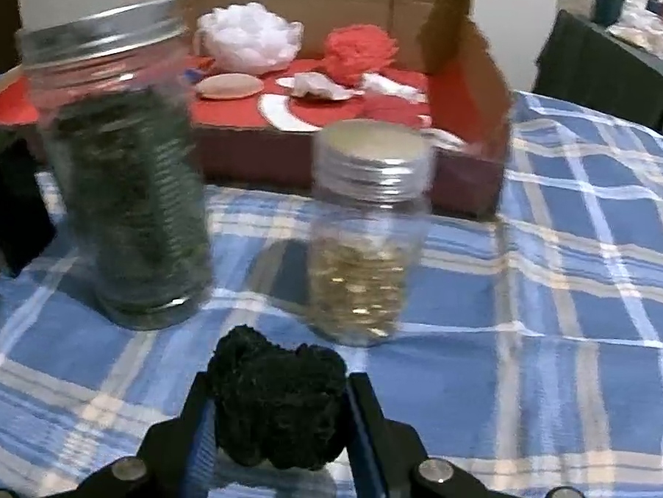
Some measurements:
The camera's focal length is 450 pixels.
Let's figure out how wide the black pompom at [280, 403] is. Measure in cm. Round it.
3

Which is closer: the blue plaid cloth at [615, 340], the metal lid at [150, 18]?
metal lid

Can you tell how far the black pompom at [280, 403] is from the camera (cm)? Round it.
10

